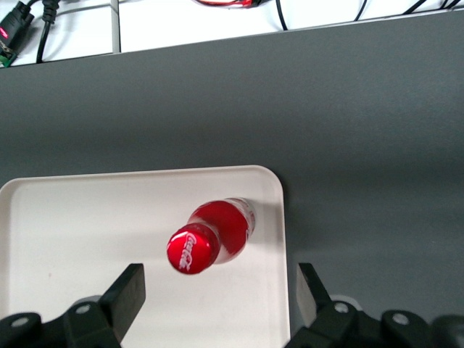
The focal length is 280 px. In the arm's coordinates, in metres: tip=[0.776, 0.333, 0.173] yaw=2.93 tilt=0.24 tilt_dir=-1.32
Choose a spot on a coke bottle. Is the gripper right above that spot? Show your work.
Coke bottle: pixel (212, 235)
Spot straight below the gripper: (228, 254)
Error right in the image ≈ -0.006 m
Error up in the image ≈ 0.018 m
Image right, in the arm's axes = (cos(yaw), sin(yaw)) = (cos(2.93), sin(2.93)) = (-0.978, 0.210)
Image up, in the arm's axes = (-sin(yaw), cos(yaw)) = (-0.210, -0.978)
Move = error right × image right + error up × image up = -0.006 × (-0.978, 0.210) + 0.018 × (-0.210, -0.978) = (0.002, -0.019) m
Goal = tip + move = (0.776, 0.333) + (0.002, -0.019) = (0.778, 0.314) m
Distance to move = √(0.002² + (-0.019)²) = 0.019 m
Lined up (within 0.02 m)? 0.019 < 0.02, so yes
